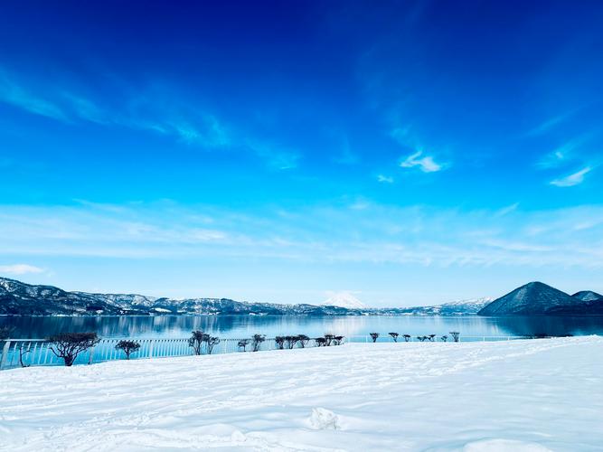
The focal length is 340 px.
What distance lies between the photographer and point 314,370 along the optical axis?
917cm

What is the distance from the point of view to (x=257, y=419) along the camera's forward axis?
12.9 ft

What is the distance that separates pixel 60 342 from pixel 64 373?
1293cm

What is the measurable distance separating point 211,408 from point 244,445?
1980 millimetres

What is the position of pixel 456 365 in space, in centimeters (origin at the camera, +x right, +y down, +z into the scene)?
(445, 402, 985)

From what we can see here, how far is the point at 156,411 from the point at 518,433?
4.22m

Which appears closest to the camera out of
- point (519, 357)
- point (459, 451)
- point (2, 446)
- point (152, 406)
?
point (459, 451)

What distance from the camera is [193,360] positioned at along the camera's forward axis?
505 inches

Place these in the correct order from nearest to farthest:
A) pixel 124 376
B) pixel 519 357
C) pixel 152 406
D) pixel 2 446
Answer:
1. pixel 2 446
2. pixel 152 406
3. pixel 124 376
4. pixel 519 357

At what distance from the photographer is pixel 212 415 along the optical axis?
431 centimetres

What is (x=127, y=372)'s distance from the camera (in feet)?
30.2

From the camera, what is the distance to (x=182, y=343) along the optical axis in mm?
20891

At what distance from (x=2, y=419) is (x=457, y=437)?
17.3 feet

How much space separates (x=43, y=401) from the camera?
546 centimetres

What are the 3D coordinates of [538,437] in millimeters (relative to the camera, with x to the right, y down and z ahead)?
(2197, 1958, 3178)

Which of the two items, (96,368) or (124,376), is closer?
(124,376)

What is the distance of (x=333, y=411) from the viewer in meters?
4.37

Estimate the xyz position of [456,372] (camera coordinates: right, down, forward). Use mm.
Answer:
(3756, 3548, 8273)

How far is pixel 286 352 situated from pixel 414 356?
6.34 m

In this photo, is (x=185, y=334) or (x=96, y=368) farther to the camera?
(x=185, y=334)

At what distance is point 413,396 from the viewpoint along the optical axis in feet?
17.7

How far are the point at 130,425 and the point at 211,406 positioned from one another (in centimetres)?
131

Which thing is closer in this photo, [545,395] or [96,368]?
[545,395]
